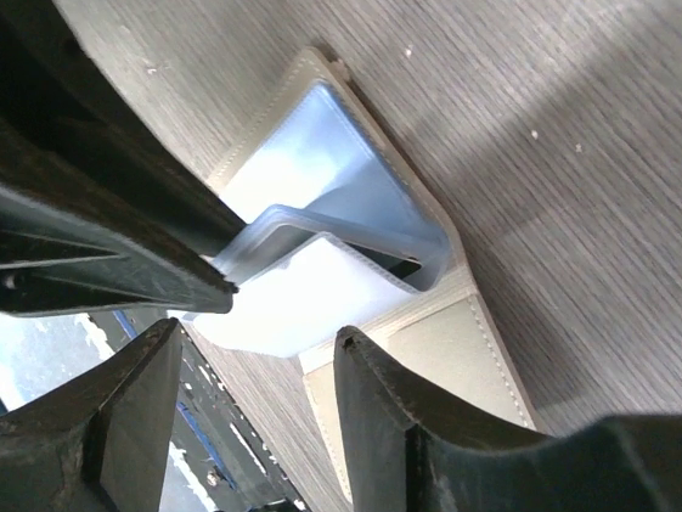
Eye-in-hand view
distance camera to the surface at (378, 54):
17.2 centimetres
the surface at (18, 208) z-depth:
13.4 centimetres
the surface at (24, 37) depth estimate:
12.9 centimetres
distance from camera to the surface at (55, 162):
12.9 centimetres
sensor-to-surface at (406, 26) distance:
16.4 centimetres
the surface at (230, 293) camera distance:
15.8 centimetres
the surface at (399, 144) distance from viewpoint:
18.1 centimetres
